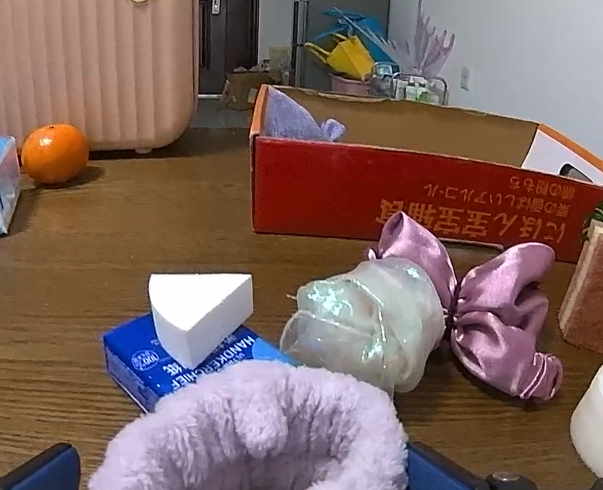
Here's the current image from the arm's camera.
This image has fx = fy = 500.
### what depth is the spot at pixel <321, 431> at
Measure in inches. No need to be exact. Just the number.
5

### what depth is the spot at pixel <290, 193> at
Measure in inches. No need to be exact. Just the number.
13

### what depth is the spot at pixel <105, 128> at
Measure in inches. No need to be exact. Just the number.
19

### what depth is the spot at pixel <495, 350> at
Measure in inches. No need to be exact. Just the number.
9

### what depth is the spot at pixel <219, 61> at
Measure in inches. No need to be exact. Just the number.
181

